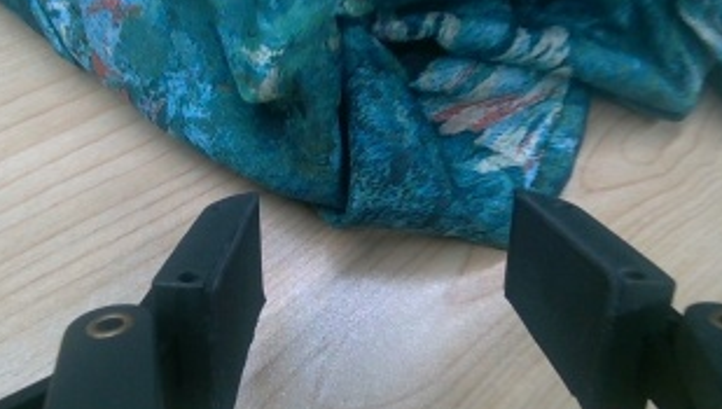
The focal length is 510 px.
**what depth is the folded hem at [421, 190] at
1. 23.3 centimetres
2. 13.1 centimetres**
2

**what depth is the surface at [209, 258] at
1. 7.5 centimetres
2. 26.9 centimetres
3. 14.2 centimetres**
1

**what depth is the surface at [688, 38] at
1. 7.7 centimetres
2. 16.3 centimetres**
2

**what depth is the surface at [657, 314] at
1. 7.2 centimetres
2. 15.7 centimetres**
1

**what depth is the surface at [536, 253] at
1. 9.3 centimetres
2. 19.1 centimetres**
1

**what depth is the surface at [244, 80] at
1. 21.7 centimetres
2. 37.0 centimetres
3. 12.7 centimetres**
3

